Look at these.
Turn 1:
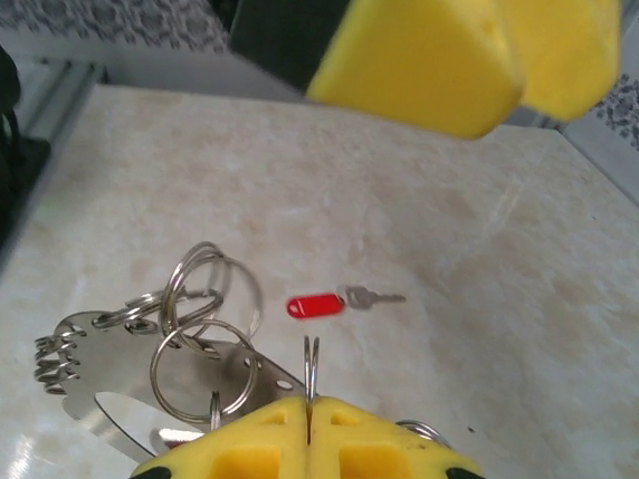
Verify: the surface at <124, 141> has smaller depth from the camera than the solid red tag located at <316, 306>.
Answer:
no
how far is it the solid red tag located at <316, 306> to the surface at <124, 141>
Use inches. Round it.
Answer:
approx. 12 inches
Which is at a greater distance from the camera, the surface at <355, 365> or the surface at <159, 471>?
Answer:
the surface at <355, 365>
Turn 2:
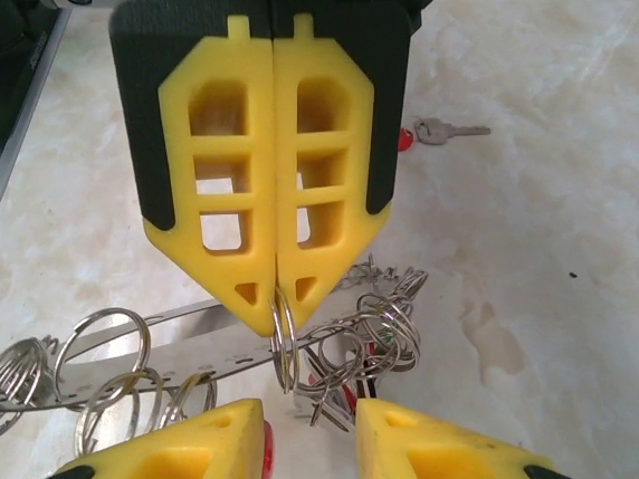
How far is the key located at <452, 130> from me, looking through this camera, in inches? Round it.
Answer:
approx. 12 inches
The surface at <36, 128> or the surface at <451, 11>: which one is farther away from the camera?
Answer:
the surface at <451, 11>
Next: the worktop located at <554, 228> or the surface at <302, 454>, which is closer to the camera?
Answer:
the surface at <302, 454>
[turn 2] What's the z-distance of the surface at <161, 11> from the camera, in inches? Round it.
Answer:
approx. 3 inches
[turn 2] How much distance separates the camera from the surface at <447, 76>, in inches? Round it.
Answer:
approx. 14 inches
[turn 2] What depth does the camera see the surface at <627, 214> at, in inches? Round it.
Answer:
approx. 11 inches
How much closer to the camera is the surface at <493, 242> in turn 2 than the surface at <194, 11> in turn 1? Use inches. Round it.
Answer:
13 inches
